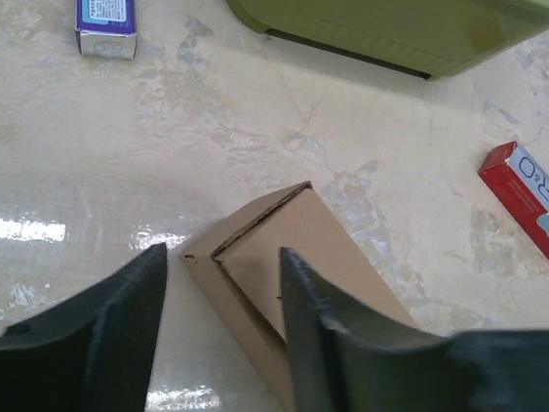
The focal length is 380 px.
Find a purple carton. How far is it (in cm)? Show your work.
Position in the image: (105, 7)
Opposite edges: (77, 6), (134, 6)
Size in the image = 134 - 77 = 57 px
Real size ≈ 4.7 cm
Distance = focal length · real size / size in the image = 380 · 4.7 / 57 = 31.3 cm
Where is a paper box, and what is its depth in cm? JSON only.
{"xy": [266, 228], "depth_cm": 18.4}
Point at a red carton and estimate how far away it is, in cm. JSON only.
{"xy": [513, 175], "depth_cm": 46.4}
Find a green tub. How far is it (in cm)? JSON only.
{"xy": [426, 14], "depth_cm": 36.4}
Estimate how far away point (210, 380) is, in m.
0.322
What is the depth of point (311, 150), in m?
0.413
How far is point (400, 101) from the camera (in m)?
0.478
